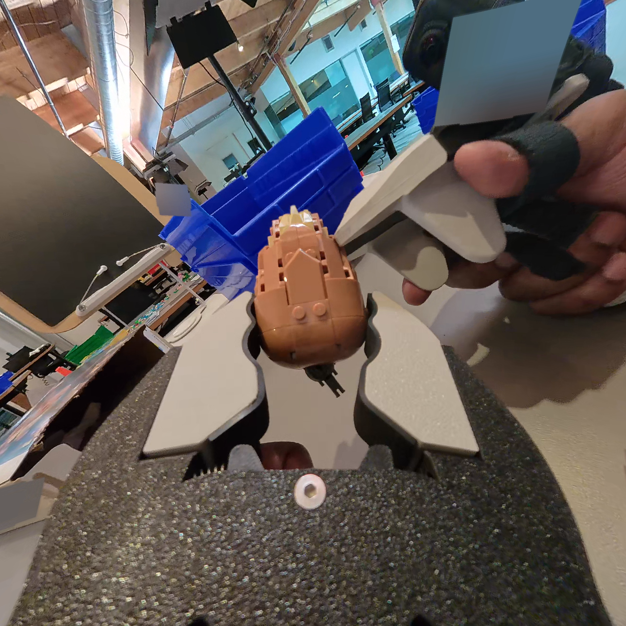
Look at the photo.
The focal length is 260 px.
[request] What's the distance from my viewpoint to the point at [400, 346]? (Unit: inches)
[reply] 3.6in
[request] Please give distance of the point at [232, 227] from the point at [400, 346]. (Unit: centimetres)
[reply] 52.8cm
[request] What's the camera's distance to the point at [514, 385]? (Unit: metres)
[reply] 0.148m
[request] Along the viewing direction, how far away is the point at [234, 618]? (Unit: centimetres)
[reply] 3.7cm
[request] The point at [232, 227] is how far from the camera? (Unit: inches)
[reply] 21.4in
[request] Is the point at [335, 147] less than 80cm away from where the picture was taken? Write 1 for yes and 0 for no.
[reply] 1
